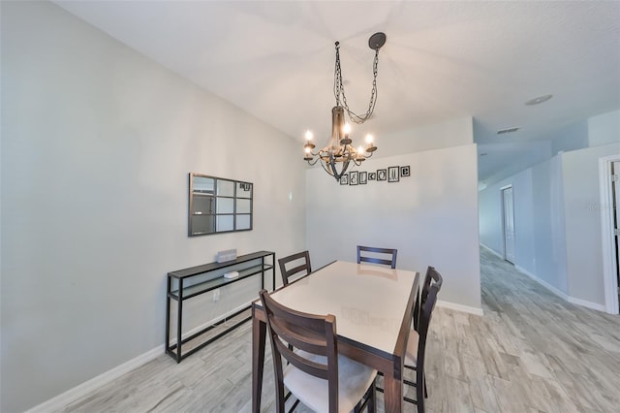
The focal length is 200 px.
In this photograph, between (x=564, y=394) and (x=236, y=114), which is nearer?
(x=564, y=394)

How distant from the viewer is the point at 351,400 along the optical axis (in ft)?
3.23

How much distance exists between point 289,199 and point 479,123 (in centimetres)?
333

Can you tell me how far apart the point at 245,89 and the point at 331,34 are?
1218 millimetres

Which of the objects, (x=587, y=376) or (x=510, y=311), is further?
(x=510, y=311)

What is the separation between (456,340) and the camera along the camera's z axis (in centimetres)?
221

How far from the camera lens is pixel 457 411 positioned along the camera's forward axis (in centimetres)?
142

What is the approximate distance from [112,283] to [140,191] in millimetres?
809

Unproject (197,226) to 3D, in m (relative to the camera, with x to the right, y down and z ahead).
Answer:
(-1.29, 0.23, 2.32)

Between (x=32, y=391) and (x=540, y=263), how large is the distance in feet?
22.5

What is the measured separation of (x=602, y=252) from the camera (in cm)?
284

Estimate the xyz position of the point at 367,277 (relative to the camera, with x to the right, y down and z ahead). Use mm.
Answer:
(544, 672, 1921)

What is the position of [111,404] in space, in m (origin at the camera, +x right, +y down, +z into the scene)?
(-1.43, 1.43, 1.47)

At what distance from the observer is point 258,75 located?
7.11ft

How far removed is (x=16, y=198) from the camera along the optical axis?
1308 mm

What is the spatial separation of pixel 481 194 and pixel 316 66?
947 cm

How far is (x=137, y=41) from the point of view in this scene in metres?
1.77

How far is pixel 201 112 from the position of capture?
2391mm

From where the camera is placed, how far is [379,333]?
1020mm

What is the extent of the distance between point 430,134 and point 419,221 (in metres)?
1.42

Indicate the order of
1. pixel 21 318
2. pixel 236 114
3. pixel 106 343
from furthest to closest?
1. pixel 236 114
2. pixel 106 343
3. pixel 21 318

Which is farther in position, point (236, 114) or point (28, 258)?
point (236, 114)

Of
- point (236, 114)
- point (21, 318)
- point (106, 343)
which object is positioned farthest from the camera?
point (236, 114)
